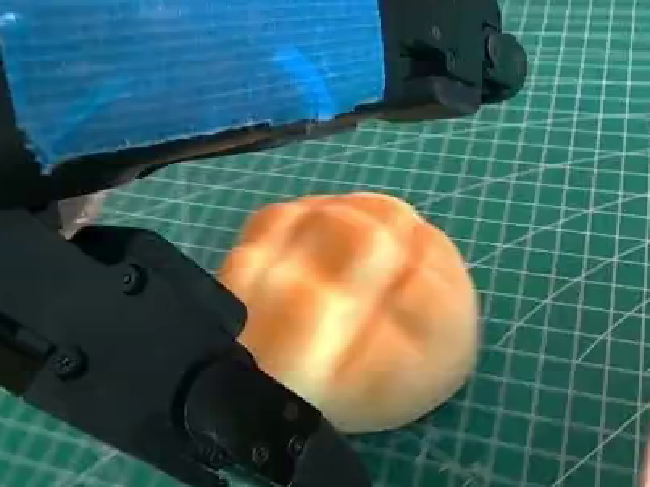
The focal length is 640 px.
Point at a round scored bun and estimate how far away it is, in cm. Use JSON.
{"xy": [352, 308], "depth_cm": 16.1}
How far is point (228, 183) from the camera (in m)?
0.258
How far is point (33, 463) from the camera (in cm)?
19.7
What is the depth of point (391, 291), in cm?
16.4
